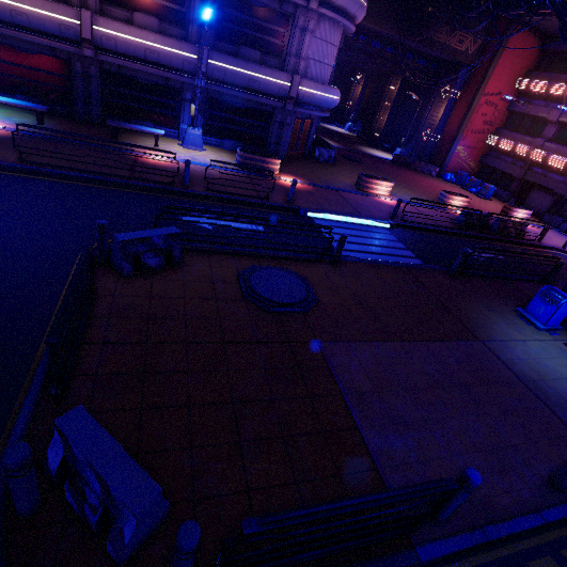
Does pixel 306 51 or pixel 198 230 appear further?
pixel 306 51

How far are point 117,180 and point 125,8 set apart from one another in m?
9.82

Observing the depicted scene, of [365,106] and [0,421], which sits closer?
[0,421]

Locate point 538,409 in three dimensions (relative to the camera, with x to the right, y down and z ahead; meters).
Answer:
(5.67, 2.79, 7.53)

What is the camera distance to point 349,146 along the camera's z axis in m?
34.1

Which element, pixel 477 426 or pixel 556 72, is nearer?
pixel 477 426

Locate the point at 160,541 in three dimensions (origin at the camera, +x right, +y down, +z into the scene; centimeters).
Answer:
(-139, 293, 400)

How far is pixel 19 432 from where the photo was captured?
15.1 ft

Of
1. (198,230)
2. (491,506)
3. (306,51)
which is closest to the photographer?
(491,506)

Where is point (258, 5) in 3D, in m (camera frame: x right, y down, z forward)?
(-1.21, -13.84, 16.63)

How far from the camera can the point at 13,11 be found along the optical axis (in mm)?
13902

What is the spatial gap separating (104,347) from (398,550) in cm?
540

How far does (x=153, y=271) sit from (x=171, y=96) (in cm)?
1411

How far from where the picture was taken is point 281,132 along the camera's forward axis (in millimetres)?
20241

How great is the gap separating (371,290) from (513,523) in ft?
19.9

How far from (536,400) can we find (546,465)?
1.87 m

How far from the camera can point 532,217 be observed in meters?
27.2

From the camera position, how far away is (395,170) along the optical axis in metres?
29.3

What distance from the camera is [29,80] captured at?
1623 centimetres

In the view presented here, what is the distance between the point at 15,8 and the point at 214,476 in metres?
19.4

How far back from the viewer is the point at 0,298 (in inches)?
262

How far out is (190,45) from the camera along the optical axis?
1612 cm

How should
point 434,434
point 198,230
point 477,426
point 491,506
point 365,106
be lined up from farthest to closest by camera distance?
1. point 365,106
2. point 198,230
3. point 477,426
4. point 434,434
5. point 491,506
